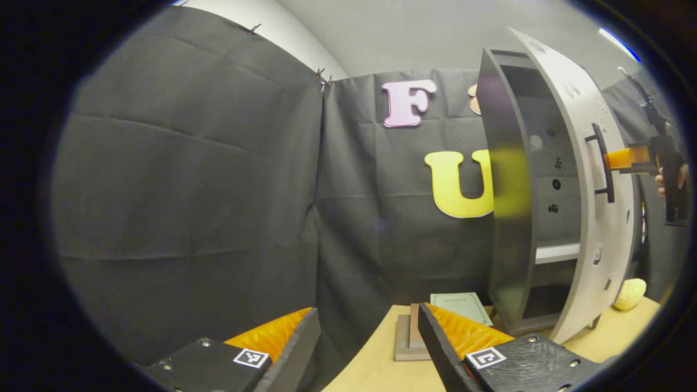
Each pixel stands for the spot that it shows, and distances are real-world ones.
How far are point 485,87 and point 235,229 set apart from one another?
100.6 centimetres

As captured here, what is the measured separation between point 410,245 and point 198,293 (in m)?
0.829

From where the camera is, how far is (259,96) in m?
0.772

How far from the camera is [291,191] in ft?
3.000

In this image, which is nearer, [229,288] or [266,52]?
[229,288]

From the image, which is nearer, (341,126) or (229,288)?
(229,288)

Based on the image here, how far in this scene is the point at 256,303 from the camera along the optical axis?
63.4 cm

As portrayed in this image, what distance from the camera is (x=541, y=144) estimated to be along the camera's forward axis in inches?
22.05

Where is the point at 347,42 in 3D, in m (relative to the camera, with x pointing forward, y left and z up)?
(1.900, 0.071, 2.037)

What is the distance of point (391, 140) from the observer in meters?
0.981

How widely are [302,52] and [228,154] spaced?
164.1 cm

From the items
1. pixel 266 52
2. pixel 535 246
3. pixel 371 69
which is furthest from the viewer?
pixel 371 69

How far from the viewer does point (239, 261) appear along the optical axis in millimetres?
625

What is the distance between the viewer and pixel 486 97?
0.565 meters

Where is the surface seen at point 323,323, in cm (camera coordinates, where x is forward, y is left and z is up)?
(97.7, 15.6, -78.4)

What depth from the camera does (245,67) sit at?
684 millimetres

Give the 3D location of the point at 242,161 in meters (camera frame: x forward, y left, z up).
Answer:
(0.699, 0.382, 0.143)

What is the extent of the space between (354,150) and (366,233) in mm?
451

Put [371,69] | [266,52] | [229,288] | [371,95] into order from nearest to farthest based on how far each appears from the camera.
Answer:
[229,288] < [266,52] < [371,95] < [371,69]

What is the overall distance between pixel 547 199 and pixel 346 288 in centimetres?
97.7

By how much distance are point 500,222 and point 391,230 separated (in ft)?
1.524

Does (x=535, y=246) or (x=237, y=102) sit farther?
(x=237, y=102)

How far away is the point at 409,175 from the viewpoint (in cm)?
92.1
